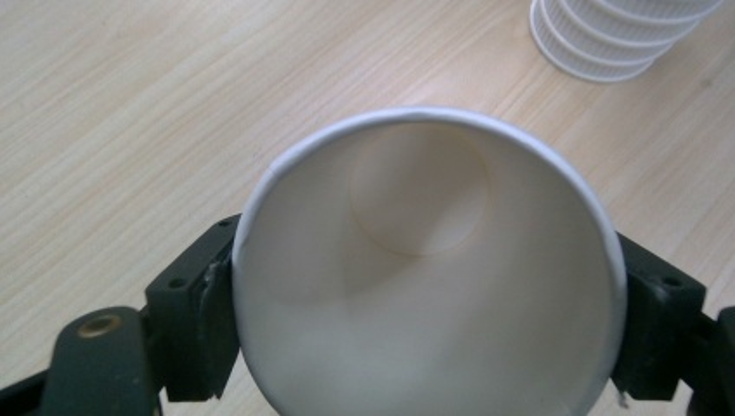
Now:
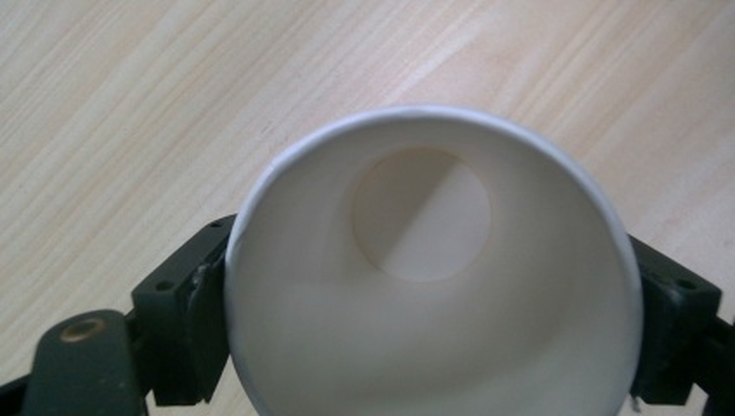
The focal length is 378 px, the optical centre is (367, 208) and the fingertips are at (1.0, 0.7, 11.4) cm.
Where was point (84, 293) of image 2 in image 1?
[64, 291]
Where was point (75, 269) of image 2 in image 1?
[61, 268]
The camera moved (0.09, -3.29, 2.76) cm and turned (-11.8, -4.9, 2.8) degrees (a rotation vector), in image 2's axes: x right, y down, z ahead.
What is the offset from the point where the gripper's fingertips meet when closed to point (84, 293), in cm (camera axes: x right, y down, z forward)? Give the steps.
In image 1: (64, 291)
Lens distortion: small
Corrected for the turn = (64, 291) rotated by (11.8, 4.9, -2.8) degrees = (123, 222)
Disparity in y = 222 − 293 = -71 px
Pixels from centre = 222 − 208 = 14 px
Depth = (focal length × move down − pixels from centre × move ahead) ÷ disparity = (378 × (-3.29) − 14 × 2.76) ÷ (-71) = (-1243.62 − 38.64) ÷ (-71) = -1282.26 ÷ (-71) = 18.1 cm
Right of the camera ≈ -13.8 cm
Down from the camera ≈ 4.1 cm
From the fingertips = (right, down, depth) − fingertips = (-13.8, 4.1, 18.1) − (1.0, 0.7, 11.4) = (-14.8, 3.4, 6.7) cm
Would the fingertips close on that exact spot? no
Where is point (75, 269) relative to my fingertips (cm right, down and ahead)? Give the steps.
In image 1: (61, 268)
Lens distortion: small
Corrected for the turn = (61, 268) rotated by (11.8, 4.9, -2.8) degrees = (116, 201)
Disparity in y = 201 − 269 = -68 px
Pixels from centre = 201 − 208 = -7 px
Depth = (focal length × move down − pixels from centre × move ahead) ÷ disparity = (378 × (-3.29) − (-7) × 2.76) ÷ (-68) = (-1243.62 − (-19.32)) ÷ (-68) = -1224.3 ÷ (-68) = 18.0 cm
Right of the camera ≈ -14.1 cm
Down from the camera ≈ 2.9 cm
From the fingertips = (right, down, depth) − fingertips = (-14.1, 2.9, 18.0) − (1.0, 0.7, 11.4) = (-15.1, 2.2, 6.6) cm
Would the fingertips close on that exact spot? no
